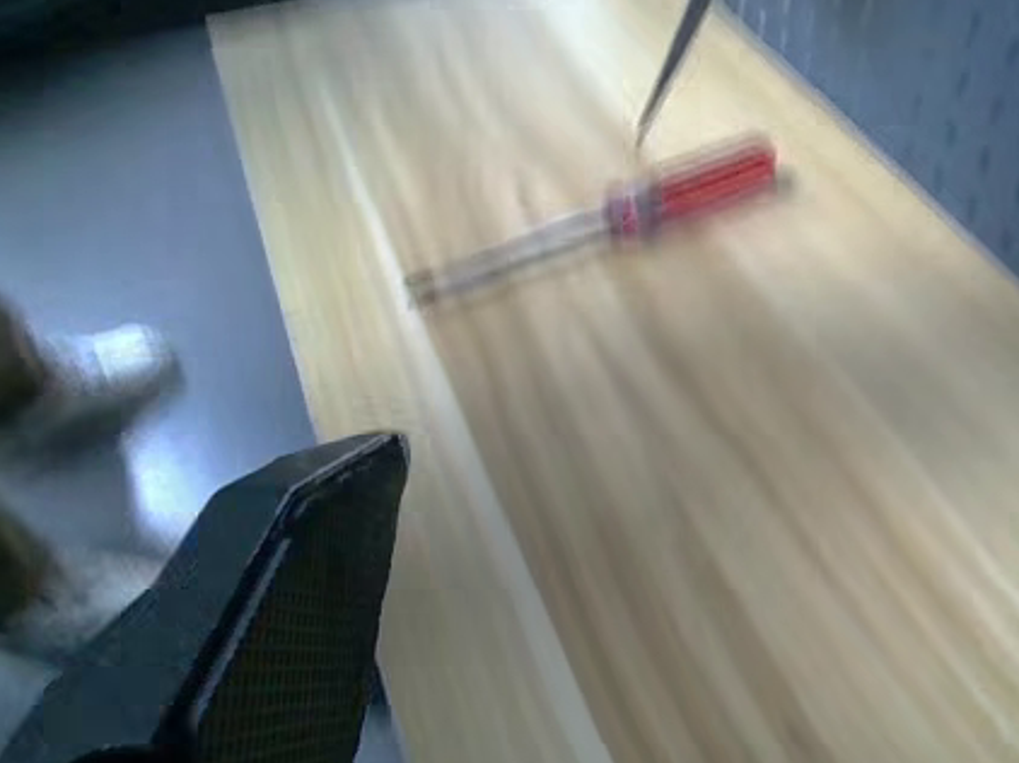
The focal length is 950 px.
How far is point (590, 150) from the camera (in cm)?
47.5
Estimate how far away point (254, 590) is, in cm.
6.7
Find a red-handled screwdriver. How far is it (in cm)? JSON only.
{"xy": [701, 184], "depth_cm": 44.2}
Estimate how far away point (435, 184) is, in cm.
46.2
